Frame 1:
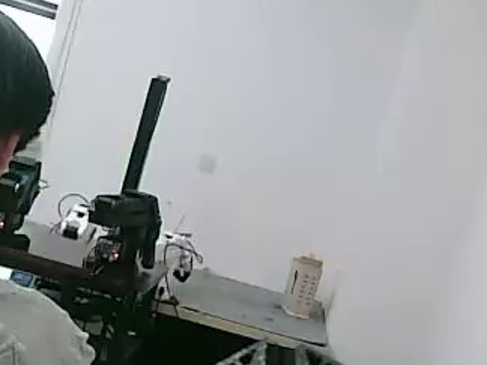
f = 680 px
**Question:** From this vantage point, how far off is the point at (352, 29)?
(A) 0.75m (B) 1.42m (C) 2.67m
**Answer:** C

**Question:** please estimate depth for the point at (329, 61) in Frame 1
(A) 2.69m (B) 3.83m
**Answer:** A

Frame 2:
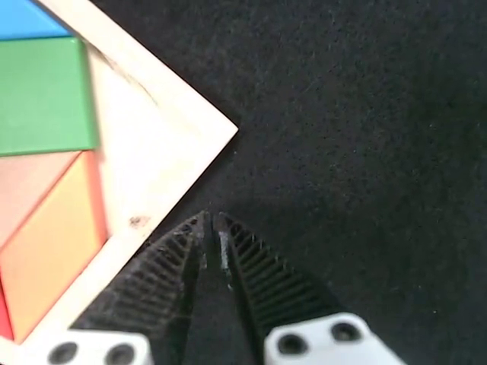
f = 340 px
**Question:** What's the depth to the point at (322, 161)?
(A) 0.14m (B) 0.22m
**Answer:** A

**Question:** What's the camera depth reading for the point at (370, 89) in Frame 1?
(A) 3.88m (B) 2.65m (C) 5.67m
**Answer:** B

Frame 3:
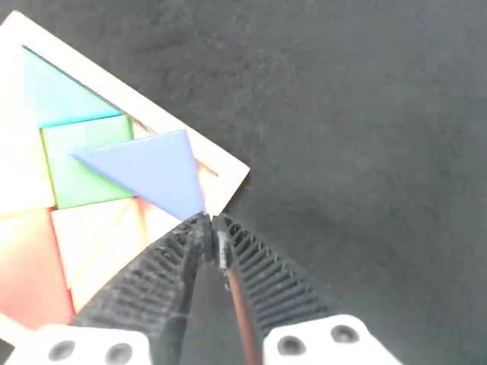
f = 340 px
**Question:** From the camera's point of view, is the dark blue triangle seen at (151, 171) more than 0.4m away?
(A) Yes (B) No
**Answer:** B

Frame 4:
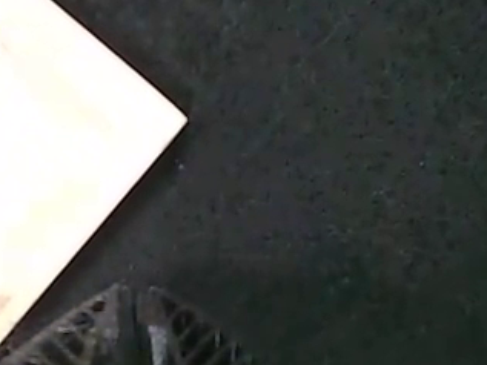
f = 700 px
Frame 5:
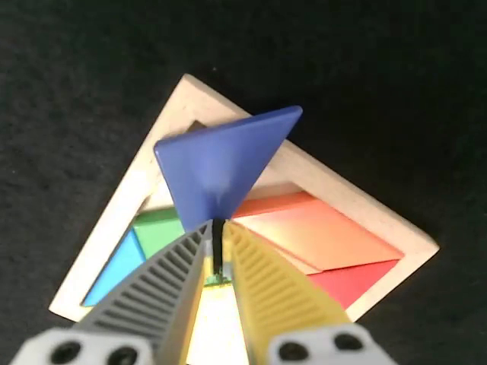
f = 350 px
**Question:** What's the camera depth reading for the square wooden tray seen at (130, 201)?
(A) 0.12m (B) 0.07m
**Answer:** A

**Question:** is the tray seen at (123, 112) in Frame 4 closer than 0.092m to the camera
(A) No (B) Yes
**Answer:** A

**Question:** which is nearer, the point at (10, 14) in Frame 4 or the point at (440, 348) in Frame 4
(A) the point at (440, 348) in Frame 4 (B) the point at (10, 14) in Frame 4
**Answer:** B

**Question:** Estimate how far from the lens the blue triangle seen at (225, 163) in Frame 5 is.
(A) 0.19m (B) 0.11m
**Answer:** B

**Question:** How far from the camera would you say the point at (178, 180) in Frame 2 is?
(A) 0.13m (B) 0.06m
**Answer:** A

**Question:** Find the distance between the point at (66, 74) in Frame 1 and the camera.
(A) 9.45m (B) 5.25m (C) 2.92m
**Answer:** C

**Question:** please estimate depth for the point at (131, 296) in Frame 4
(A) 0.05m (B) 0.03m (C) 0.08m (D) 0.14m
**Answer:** D

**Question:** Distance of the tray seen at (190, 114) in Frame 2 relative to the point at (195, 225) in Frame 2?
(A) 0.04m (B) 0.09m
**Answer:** A

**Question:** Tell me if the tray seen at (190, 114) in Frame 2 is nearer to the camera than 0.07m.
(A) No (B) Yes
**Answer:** A

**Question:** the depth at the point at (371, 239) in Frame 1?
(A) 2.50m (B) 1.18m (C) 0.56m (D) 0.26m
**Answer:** A

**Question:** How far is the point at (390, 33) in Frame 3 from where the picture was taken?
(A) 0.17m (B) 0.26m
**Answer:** A

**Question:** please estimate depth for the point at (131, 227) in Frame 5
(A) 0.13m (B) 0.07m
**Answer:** A

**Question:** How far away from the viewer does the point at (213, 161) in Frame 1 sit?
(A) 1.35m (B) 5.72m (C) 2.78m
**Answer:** C

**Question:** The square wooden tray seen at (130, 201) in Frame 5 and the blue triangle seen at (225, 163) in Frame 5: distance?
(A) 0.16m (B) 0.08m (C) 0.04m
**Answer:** C

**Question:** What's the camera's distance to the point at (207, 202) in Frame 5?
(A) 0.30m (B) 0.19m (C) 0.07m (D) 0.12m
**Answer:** D

